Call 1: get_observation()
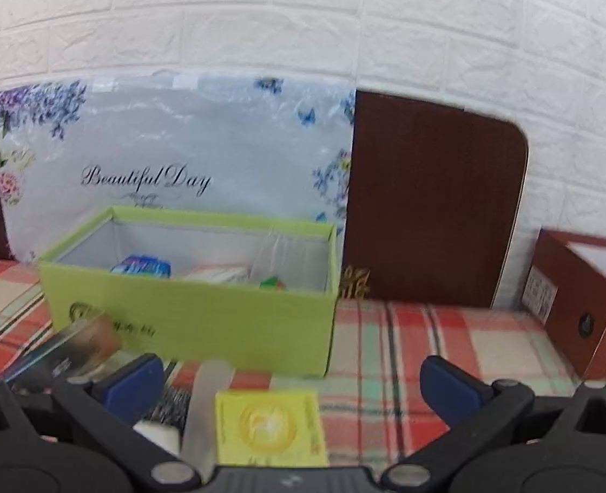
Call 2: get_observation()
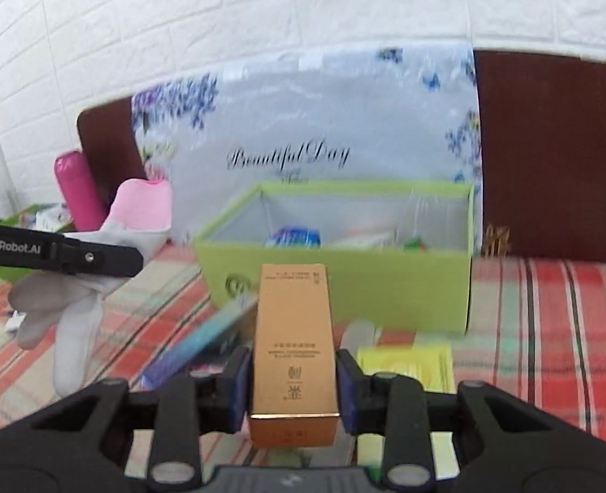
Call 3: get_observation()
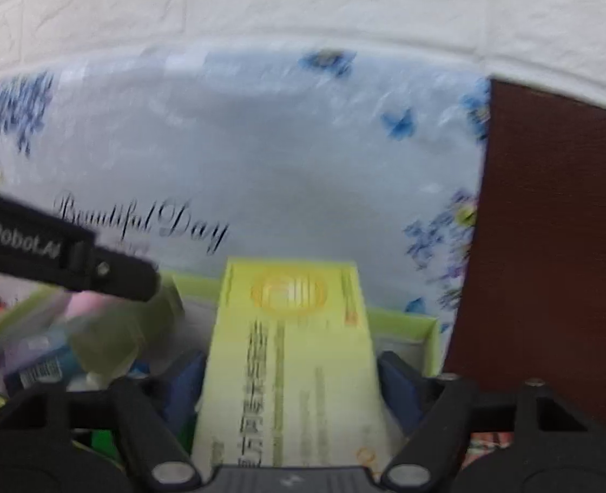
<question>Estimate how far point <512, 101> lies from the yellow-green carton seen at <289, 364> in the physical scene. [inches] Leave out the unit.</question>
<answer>7.3</answer>
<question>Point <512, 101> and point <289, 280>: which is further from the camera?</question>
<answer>point <512, 101></answer>
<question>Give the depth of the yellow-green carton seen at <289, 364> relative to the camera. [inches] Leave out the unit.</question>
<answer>5.0</answer>
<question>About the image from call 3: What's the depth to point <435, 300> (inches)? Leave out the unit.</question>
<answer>9.7</answer>
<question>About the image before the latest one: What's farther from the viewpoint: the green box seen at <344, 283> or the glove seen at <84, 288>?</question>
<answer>green box</answer>
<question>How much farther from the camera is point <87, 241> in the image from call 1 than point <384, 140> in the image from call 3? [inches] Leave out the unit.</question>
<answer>7.2</answer>
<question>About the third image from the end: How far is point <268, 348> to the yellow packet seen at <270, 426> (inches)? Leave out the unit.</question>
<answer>4.3</answer>
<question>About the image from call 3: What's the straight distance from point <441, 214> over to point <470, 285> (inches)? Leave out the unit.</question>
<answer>2.0</answer>
